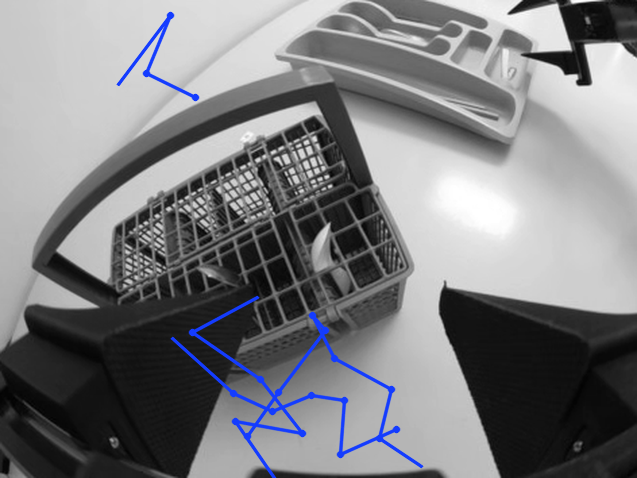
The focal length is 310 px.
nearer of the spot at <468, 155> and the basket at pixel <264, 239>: basket at pixel <264, 239>
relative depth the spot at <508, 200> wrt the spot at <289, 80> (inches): 6.6
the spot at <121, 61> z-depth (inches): 15.8
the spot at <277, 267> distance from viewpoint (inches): 7.4
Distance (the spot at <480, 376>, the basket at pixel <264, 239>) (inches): 6.0
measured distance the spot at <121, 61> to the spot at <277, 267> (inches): 20.5
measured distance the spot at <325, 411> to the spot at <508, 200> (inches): 11.2
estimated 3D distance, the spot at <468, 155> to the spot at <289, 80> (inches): 11.0
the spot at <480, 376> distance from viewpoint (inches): 2.9
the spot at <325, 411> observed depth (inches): 9.8
